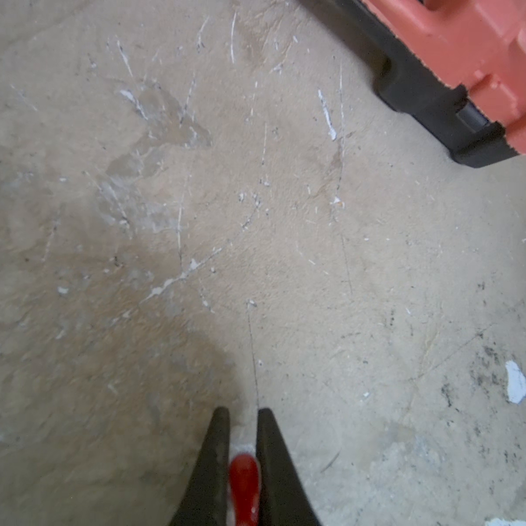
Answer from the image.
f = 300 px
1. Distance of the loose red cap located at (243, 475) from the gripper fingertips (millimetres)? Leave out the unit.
18
